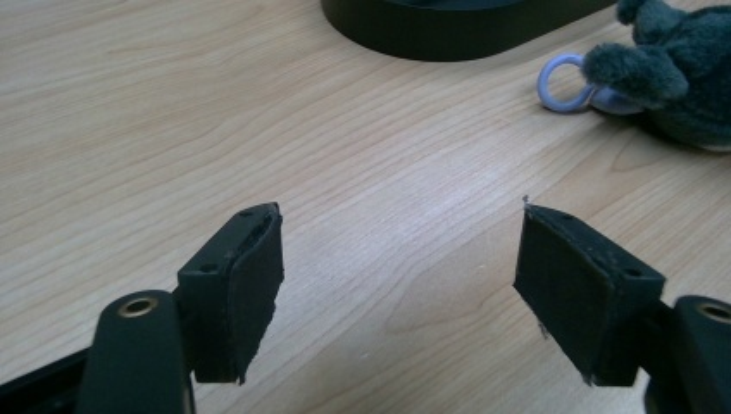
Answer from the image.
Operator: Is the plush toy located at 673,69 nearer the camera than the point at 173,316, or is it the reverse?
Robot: The point at 173,316, by the look of it.
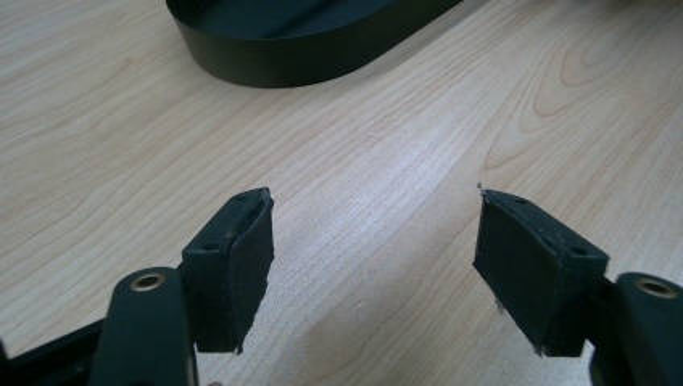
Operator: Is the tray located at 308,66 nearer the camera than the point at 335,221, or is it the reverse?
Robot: The point at 335,221, by the look of it.
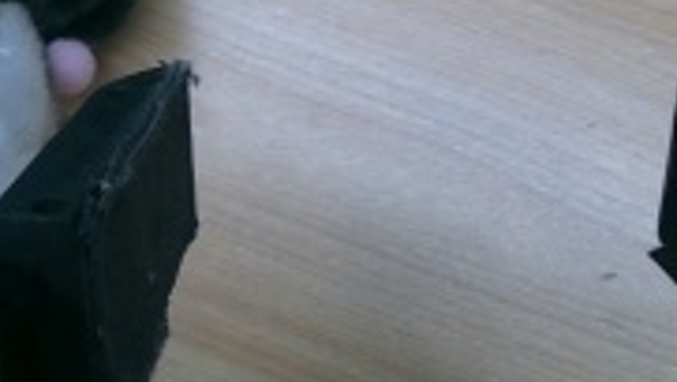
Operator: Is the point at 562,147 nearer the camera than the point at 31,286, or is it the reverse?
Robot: The point at 31,286, by the look of it.
